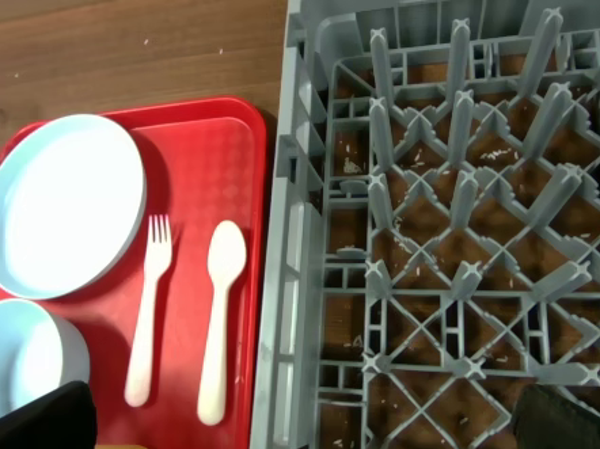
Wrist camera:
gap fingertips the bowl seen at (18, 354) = 15 in
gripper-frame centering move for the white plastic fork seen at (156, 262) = left: 5 in and down: 4 in
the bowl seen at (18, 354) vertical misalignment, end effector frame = down: 7 in
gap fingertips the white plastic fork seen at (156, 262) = 12 in
